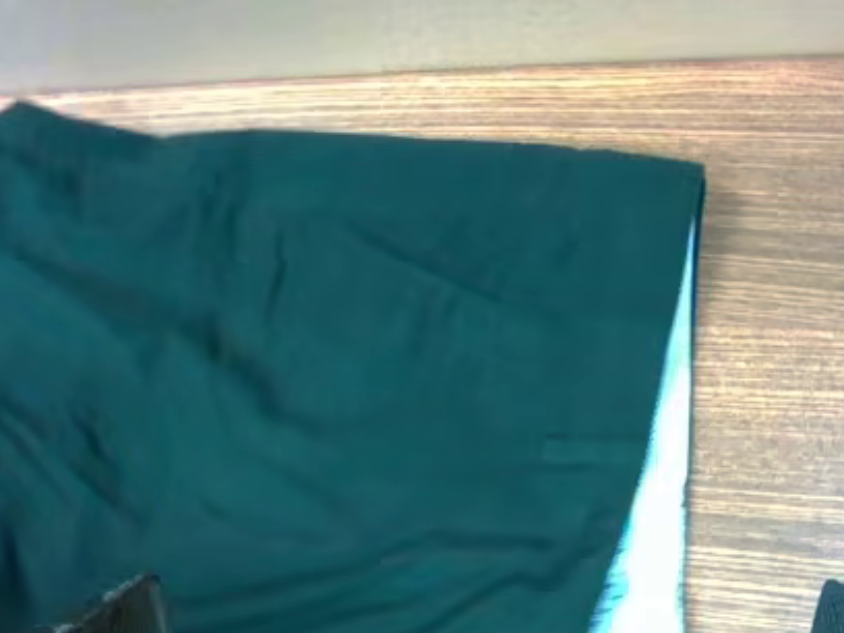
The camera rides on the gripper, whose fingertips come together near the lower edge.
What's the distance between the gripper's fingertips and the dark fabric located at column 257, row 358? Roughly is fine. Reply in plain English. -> The separation between the fingertips and the dark fabric located at column 257, row 358 measures 10 inches.
